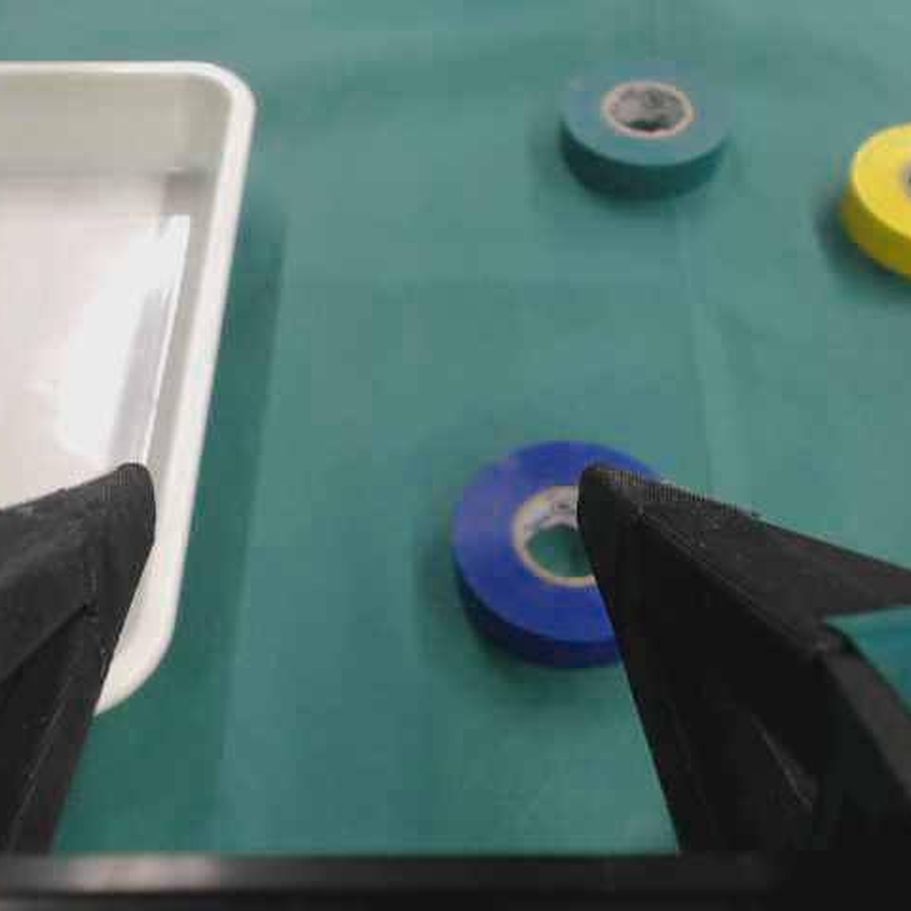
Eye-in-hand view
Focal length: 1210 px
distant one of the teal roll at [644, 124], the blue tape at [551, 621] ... teal roll
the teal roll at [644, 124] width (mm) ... 67
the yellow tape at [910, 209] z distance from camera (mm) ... 469
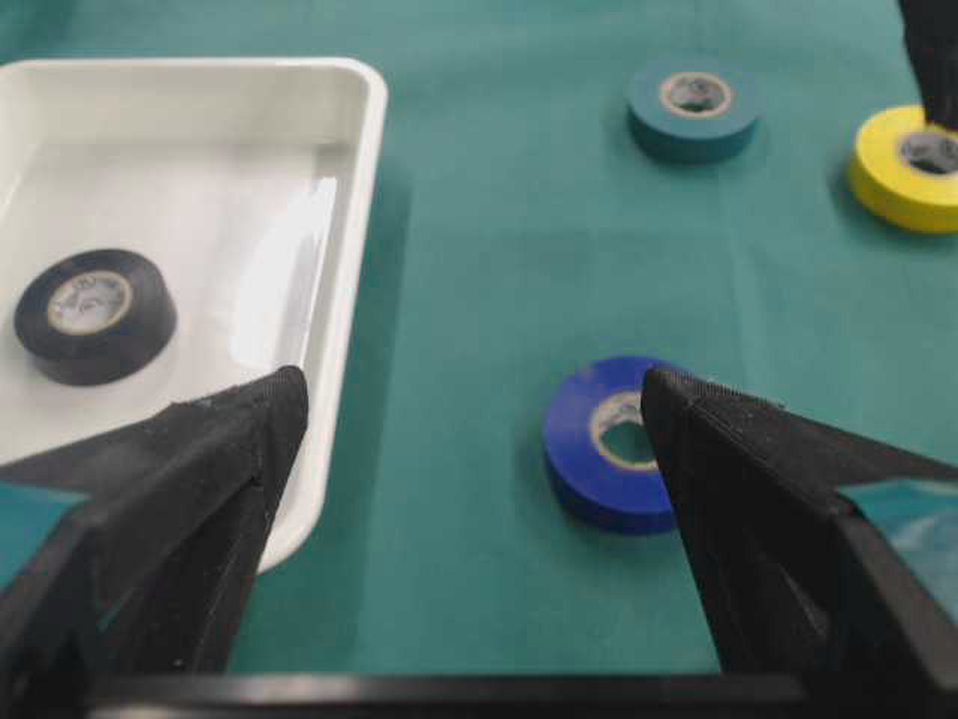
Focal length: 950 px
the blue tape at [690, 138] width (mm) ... 67
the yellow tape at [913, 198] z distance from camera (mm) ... 461
